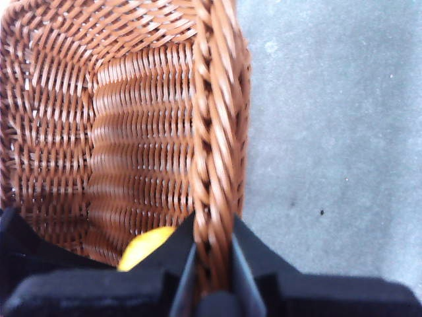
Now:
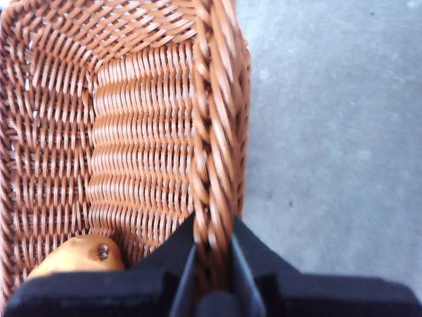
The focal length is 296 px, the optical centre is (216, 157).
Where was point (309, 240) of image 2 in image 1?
[351, 259]
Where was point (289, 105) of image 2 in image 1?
[309, 85]
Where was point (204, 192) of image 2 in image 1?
moved
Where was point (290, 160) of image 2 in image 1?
[316, 154]
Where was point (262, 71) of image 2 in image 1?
[269, 44]
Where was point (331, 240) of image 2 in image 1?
[381, 259]
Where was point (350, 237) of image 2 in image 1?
[407, 254]
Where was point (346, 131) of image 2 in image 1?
[388, 113]
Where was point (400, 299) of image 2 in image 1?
on the gripper
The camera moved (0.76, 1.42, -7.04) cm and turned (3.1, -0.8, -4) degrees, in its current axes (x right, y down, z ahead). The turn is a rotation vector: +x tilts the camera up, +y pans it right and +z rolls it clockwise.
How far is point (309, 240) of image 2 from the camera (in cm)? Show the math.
In image 1: (351, 259)
Lens distortion: small
Without the rotation = (351, 259) rotated by (-3.1, 0.8, 4) degrees = (351, 288)
Parallax in y = 288 - 240 = 48 px
Pixels from centre = 288 - 157 = 131 px
Depth = (focal length * move down - pixels from centre * move ahead) / parallax = (296 * 1.42 - 131 * (-7.04)) / 48 = (420.32 - (-922.24)) / 48 = 1342.56 / 48 = 28.0 cm
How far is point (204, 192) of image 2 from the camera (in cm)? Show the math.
In image 1: it moved, so can't triangulate
Estimated depth ≈ 9.6 cm
